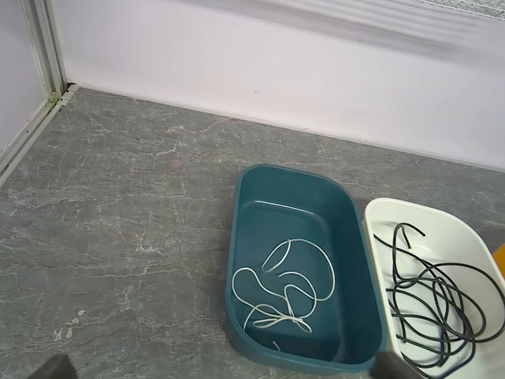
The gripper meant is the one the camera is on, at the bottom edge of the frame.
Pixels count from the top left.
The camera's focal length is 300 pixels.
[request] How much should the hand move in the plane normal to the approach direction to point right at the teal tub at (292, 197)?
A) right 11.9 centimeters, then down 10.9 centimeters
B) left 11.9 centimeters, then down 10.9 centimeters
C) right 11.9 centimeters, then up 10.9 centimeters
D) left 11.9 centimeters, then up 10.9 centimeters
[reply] A) right 11.9 centimeters, then down 10.9 centimeters
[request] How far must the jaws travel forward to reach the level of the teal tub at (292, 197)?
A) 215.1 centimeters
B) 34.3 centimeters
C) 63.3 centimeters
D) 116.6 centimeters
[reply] B) 34.3 centimeters
